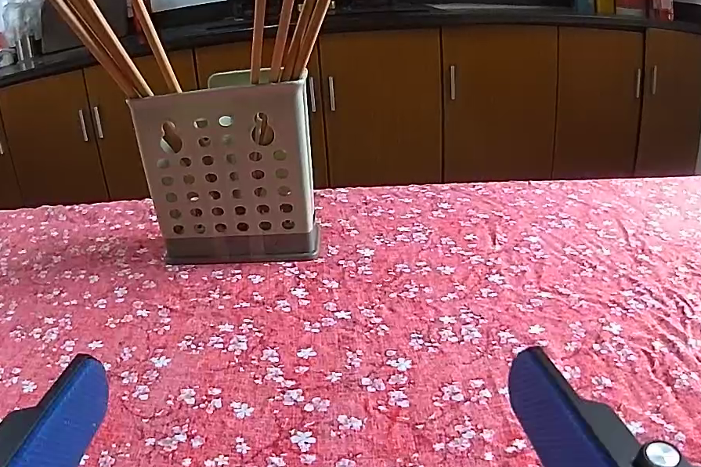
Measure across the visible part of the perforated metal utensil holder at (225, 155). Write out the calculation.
Real size: about 13.2 cm
Edges: (146, 176), (311, 161)
Apparent size = sqrt((311 - 146)^2 + (176 - 161)^2) = 166 px
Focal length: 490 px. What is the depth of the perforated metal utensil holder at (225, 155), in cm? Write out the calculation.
Depth = focal length * real size / apparent size = 490 * 13.2 / 166 = 39.0 cm
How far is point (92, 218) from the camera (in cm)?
50.4
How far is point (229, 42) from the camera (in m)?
1.407
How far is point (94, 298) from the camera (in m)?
0.361
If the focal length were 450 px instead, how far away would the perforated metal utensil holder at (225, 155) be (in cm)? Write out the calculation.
Depth = focal length * real size / apparent size = 450 * 13.2 / 166 = 35.8 cm
